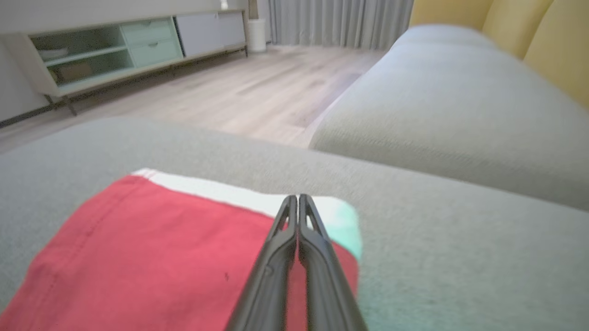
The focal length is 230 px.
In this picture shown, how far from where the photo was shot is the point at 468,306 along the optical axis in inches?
5.14

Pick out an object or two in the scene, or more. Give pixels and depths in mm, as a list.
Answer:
- low cabinet (115, 50): 1554 mm
- garment (161, 248): 112 mm

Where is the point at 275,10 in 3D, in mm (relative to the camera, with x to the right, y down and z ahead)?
(-289, -2544, 3269)

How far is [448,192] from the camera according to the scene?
22.7 cm

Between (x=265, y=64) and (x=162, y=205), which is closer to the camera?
(x=162, y=205)

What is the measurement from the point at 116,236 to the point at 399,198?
218 mm

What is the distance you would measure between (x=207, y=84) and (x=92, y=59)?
0.789m

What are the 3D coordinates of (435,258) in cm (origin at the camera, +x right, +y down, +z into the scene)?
(9.9, 5.2, 15.8)

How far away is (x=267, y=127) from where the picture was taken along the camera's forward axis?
1226mm

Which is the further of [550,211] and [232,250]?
[550,211]

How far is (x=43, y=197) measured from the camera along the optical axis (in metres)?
0.226

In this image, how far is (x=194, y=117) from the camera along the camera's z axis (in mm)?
1349

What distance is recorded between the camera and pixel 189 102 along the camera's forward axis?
1.571 m

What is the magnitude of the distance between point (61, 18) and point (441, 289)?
2.457 meters

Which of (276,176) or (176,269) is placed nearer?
(176,269)

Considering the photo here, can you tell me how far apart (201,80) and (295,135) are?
54.40 inches

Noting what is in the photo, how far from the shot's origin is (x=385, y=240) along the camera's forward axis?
171 millimetres

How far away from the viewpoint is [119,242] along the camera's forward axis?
0.374 feet
